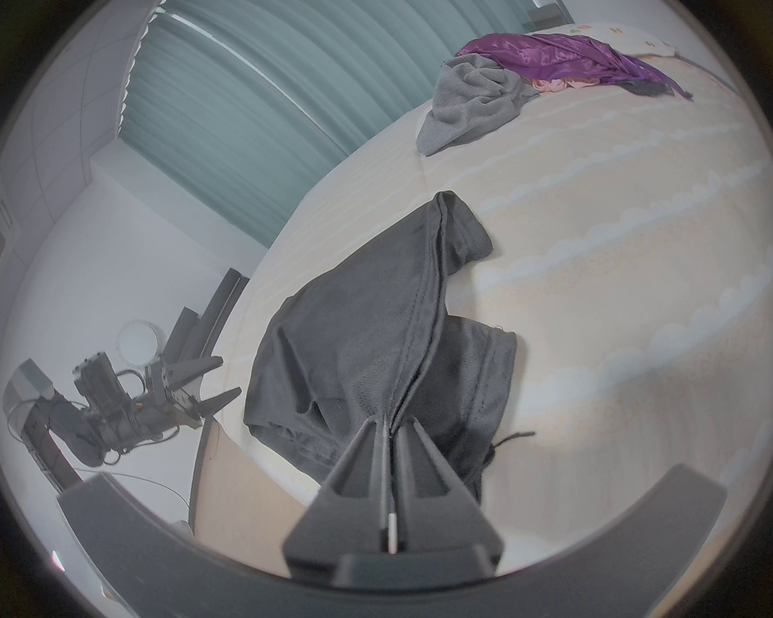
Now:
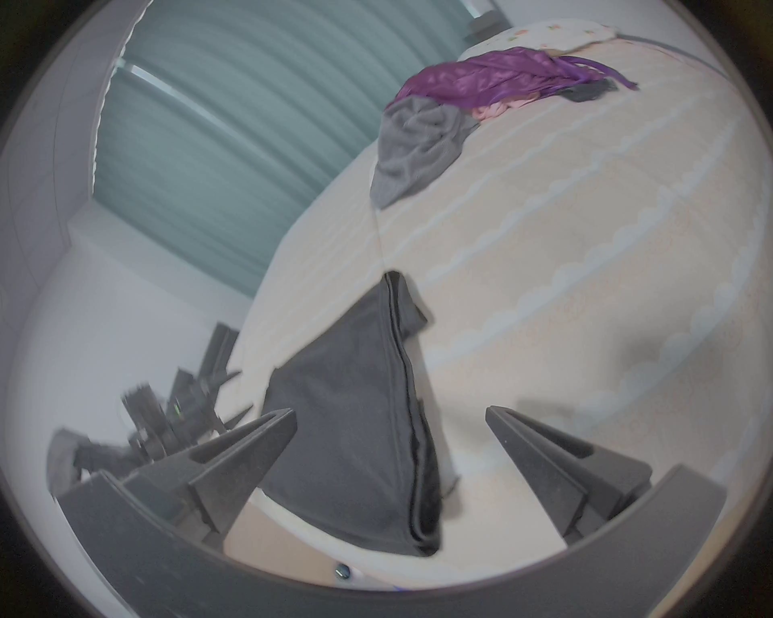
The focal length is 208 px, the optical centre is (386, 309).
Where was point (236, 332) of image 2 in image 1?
[246, 279]
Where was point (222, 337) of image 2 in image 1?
[232, 283]
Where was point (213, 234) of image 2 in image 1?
[239, 179]
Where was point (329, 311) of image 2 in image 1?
[357, 243]
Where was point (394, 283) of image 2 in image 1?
[449, 203]
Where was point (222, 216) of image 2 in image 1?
[251, 162]
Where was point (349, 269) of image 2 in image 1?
[385, 205]
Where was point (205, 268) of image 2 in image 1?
[226, 213]
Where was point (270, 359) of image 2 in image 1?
[281, 293]
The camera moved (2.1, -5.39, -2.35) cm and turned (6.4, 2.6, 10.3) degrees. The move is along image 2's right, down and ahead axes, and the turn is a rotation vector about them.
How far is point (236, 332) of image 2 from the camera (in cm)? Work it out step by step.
Same point in image 1: (246, 279)
Lens distortion: too large to triangulate
Estimated depth ≈ 209.3 cm
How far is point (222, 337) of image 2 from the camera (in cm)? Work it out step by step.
Same point in image 1: (232, 283)
Lens distortion: too large to triangulate
Estimated depth ≈ 196.0 cm
